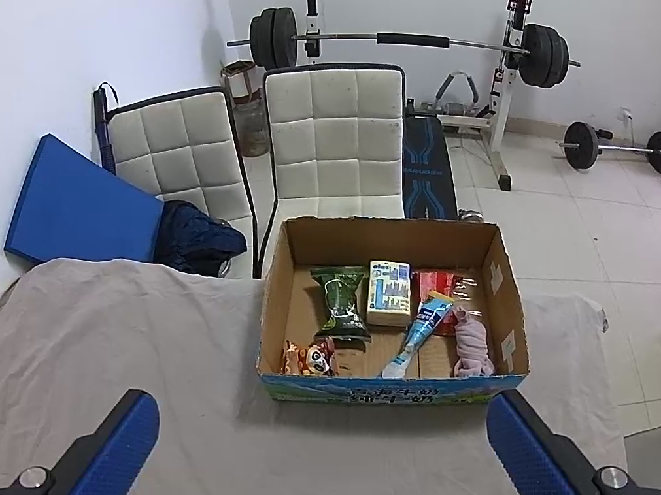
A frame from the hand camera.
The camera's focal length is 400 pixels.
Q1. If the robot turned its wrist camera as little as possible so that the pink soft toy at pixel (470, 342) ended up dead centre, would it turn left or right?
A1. Right.

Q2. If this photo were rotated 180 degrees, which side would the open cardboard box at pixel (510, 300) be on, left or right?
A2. Left.

